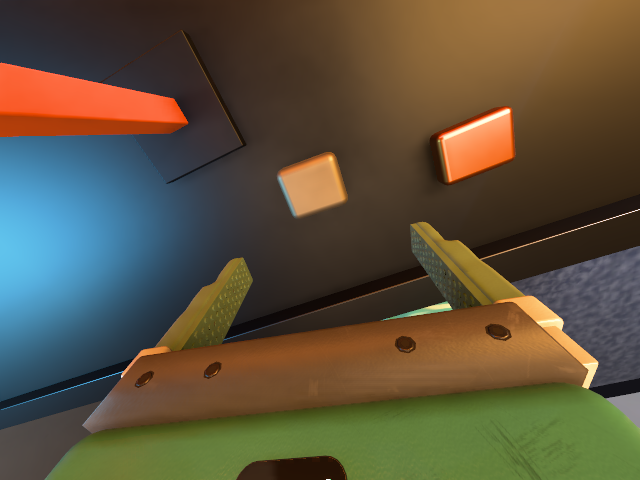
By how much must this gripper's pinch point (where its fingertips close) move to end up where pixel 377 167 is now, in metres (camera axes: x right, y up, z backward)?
(0.071, 0.104, -0.145)

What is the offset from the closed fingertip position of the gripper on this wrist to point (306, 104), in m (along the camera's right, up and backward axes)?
(-0.020, 0.170, -0.116)

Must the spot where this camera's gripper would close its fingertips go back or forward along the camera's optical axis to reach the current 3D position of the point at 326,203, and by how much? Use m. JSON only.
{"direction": "forward", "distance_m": 0.135}

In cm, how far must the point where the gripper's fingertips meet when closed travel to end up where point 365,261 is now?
22.0

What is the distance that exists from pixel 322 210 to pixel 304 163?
2.43 inches

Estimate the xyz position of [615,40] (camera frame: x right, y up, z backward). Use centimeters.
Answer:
(30.8, 20.8, -23.7)

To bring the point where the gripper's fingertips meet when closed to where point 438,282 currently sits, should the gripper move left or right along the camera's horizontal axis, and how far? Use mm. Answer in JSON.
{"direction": "right", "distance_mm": 54}

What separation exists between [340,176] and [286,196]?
0.071m

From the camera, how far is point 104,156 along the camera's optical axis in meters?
0.300

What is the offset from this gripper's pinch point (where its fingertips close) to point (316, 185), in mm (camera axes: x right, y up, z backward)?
(-8, 76, -126)

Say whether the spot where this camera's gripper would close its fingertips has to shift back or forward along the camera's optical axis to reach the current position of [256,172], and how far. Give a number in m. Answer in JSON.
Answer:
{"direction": "forward", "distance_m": 0.152}

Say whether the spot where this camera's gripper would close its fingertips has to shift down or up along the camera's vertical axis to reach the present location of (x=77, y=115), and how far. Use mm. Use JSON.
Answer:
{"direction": "up", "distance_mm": 90}

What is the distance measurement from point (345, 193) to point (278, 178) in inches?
3.34

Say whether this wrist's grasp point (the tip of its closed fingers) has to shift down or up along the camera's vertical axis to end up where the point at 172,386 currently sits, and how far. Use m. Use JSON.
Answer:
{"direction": "down", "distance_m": 0.029}

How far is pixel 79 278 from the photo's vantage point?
38.8 cm

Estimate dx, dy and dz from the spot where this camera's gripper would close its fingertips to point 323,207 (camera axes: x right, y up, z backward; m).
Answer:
(0.000, 0.051, -0.138)

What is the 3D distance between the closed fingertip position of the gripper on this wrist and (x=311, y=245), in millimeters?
198

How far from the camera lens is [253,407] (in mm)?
49

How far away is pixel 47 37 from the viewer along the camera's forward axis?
24.7 centimetres

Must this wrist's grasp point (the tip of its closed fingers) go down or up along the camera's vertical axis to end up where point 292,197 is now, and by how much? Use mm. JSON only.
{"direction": "up", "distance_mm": 63}
